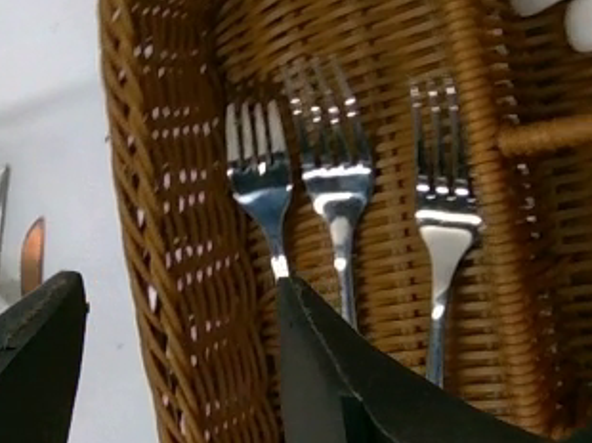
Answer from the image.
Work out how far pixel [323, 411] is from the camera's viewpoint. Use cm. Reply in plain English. Depth: 8.9 centimeters.
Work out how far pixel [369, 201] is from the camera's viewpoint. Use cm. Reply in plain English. Depth: 28.3 centimeters.
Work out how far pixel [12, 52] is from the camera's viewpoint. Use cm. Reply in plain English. Depth: 36.7 centimeters.
